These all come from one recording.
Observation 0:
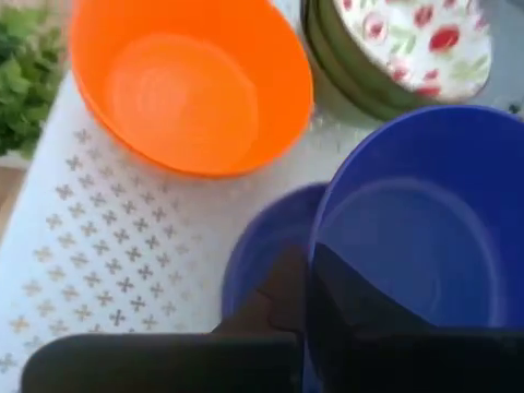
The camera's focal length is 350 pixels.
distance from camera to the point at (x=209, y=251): 20.3 cm
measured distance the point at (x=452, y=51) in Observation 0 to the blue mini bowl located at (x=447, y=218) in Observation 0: 14.2 cm
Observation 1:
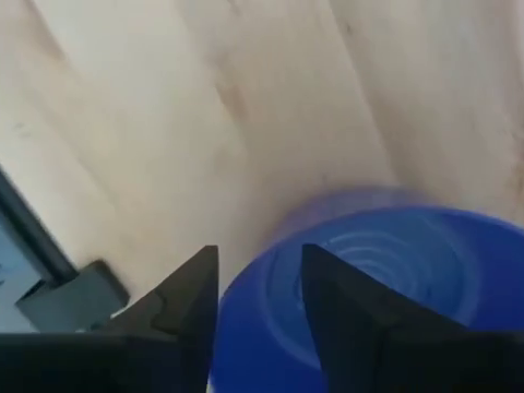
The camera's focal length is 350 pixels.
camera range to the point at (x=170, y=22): 12.7 cm
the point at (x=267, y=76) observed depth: 13.4 cm
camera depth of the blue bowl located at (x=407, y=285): 16.1 cm
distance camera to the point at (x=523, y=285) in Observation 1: 13.3 cm
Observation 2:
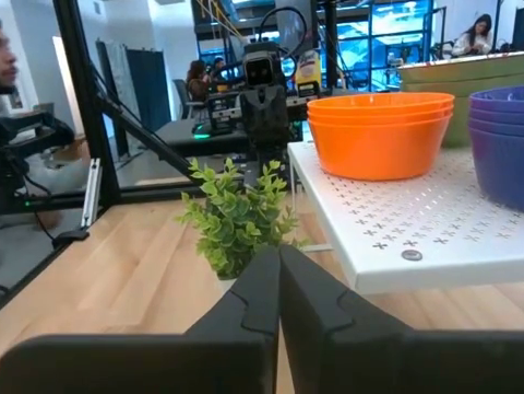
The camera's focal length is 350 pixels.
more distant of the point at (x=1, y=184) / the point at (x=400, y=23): The point at (x=400, y=23)
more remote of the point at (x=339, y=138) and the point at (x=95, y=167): The point at (x=95, y=167)
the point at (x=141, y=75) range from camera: 460.0 cm
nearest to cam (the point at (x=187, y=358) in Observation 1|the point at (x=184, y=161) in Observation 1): The point at (x=187, y=358) in Observation 1
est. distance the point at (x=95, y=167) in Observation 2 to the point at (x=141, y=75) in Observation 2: 434.0 cm
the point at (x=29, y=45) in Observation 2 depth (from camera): 387.1 cm
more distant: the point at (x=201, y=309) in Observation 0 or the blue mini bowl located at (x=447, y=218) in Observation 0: The point at (x=201, y=309) in Observation 0
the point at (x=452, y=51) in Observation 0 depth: 23.4 cm
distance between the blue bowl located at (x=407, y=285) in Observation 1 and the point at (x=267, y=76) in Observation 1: 10.8 cm
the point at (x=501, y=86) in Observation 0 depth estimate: 200.7 cm
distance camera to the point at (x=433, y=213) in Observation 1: 14.6 cm
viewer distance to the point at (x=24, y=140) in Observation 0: 23.5 cm
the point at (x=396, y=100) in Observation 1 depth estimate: 13.3 cm
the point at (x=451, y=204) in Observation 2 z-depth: 23.5 cm
